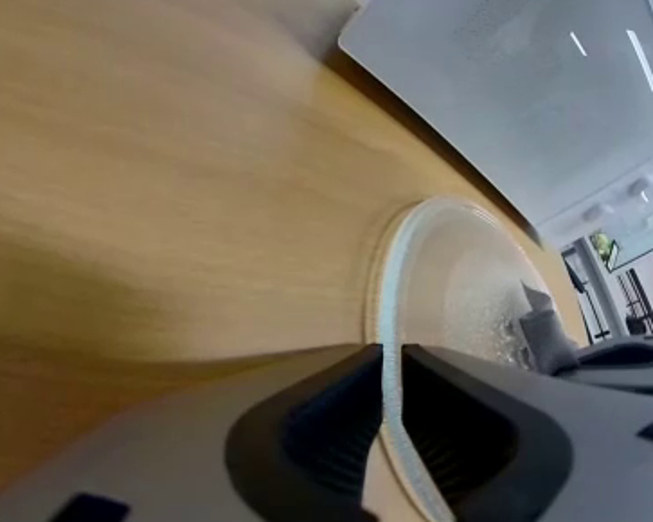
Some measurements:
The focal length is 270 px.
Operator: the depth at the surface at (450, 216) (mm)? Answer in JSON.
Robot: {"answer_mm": 197}
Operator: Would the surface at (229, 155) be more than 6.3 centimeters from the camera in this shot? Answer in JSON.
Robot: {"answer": true}
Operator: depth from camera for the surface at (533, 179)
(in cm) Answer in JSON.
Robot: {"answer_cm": 25.1}
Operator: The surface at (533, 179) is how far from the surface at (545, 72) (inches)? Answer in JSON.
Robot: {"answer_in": 5.3}
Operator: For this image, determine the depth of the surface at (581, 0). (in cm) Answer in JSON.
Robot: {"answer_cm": 9.0}
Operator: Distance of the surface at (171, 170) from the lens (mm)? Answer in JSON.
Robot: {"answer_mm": 103}
